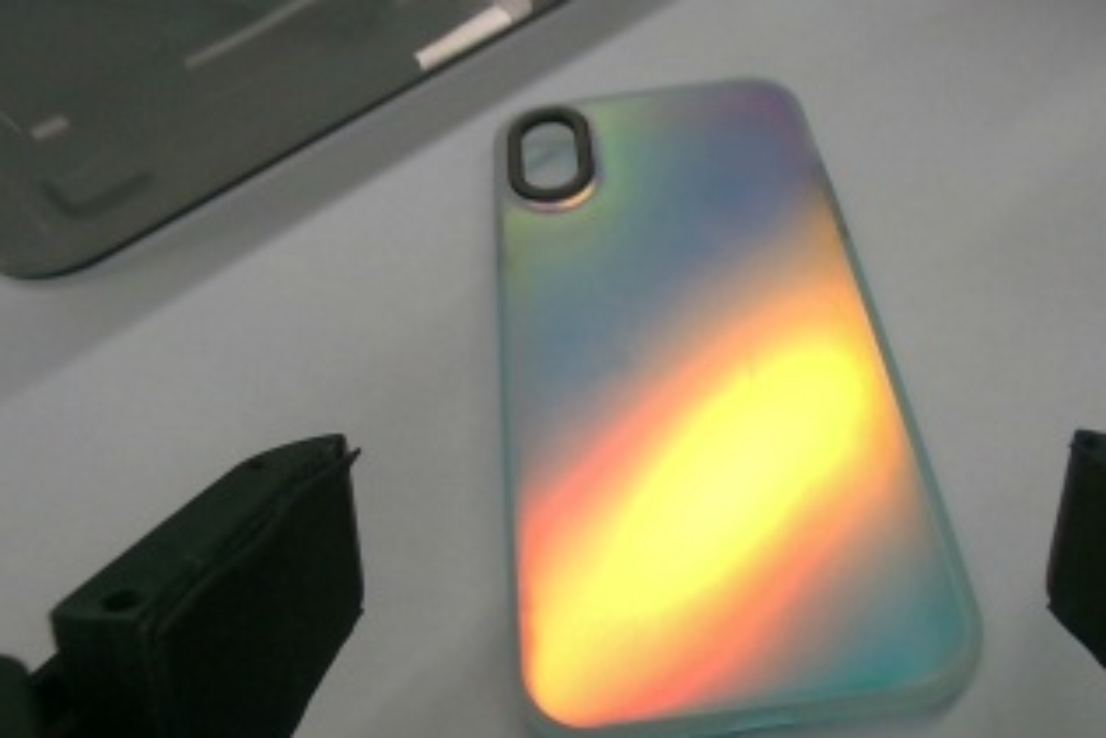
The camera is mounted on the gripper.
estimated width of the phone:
79 millimeters.
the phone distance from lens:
132 millimeters.
